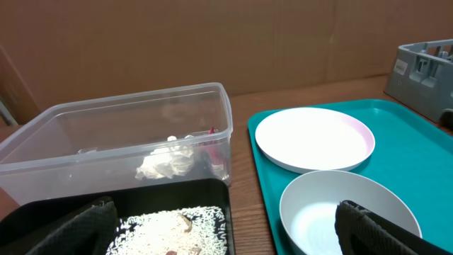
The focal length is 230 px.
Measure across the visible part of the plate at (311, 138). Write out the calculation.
Physical span: about 18.0 cm
Opposite edges: (256, 143), (373, 135)
Apparent span = sqrt((373 - 256)^2 + (143 - 135)^2) = 117 px
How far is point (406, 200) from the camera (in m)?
0.276
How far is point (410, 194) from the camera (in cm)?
28.3
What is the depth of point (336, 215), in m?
0.097
